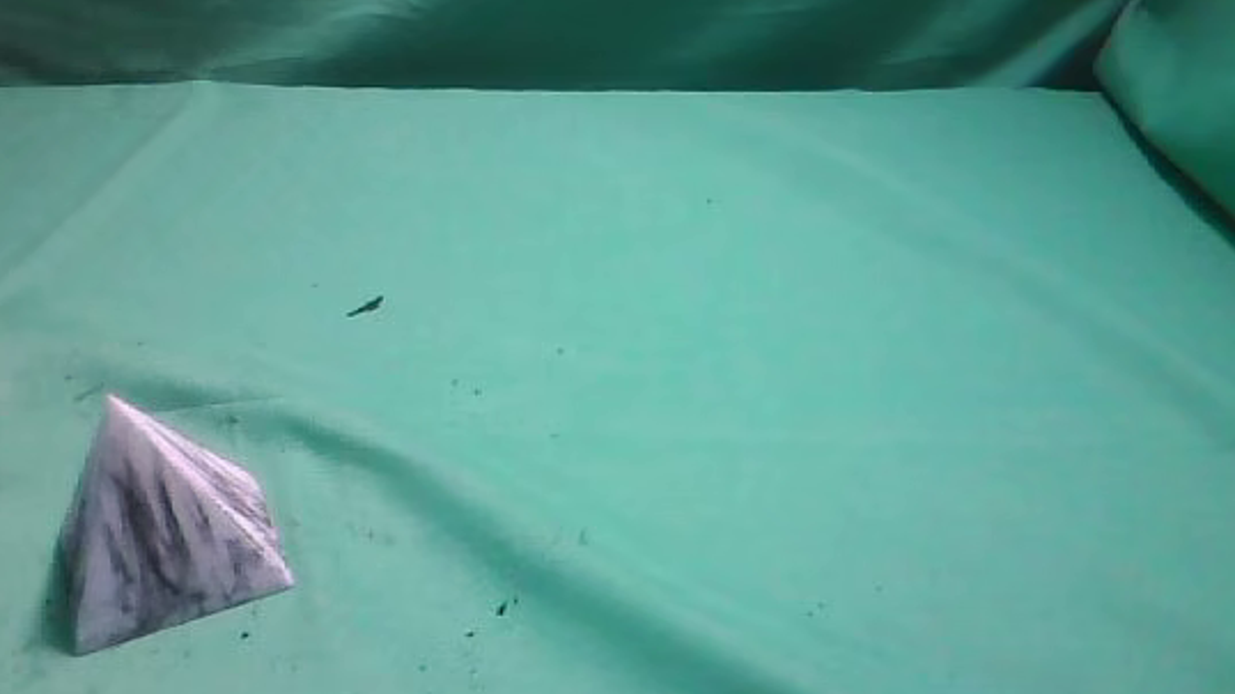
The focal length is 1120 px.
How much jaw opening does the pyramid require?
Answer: 5.8 centimetres
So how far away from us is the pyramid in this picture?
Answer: 31.2 centimetres
